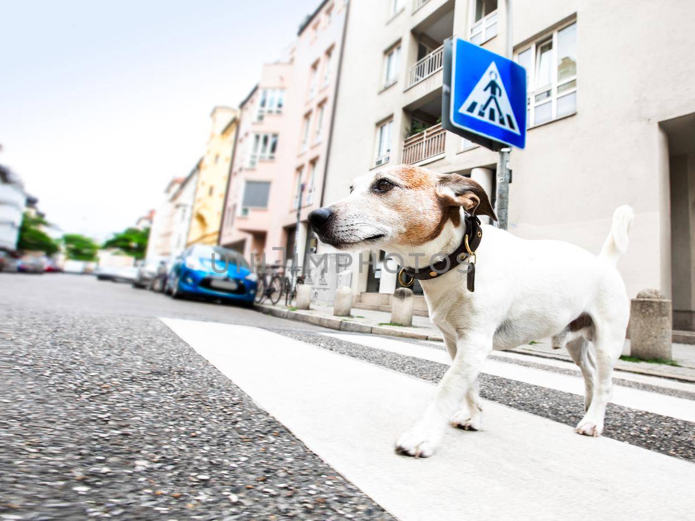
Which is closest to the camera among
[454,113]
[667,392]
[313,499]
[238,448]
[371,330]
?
[313,499]

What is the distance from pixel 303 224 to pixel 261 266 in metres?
2.93

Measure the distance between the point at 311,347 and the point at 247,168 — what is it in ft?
80.9

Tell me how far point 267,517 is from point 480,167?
1181cm

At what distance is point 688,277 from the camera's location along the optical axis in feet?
31.1

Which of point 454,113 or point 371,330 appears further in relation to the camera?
point 371,330

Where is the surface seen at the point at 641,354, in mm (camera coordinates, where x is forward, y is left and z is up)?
(5529, -3843, -1230)

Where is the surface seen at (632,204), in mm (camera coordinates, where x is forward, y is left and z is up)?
(8400, -5662, 1107)

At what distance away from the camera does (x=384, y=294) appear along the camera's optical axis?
532 inches

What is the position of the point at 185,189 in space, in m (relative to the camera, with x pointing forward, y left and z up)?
(53.69, 21.09, 9.28)

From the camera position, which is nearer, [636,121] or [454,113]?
[454,113]

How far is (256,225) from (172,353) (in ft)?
72.7

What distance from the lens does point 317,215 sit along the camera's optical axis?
1725 mm

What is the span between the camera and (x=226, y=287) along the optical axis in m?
10.7

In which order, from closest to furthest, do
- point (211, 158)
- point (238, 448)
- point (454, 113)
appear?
point (238, 448)
point (454, 113)
point (211, 158)

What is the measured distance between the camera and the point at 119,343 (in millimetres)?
2654

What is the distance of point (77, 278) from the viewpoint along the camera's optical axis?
29675 millimetres

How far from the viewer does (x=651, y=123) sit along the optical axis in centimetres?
850

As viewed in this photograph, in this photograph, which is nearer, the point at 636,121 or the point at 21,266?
the point at 636,121

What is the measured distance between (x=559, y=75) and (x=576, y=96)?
3.31ft

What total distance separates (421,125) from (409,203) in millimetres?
14422

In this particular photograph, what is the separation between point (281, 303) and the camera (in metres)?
13.4

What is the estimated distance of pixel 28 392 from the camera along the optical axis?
4.67 ft
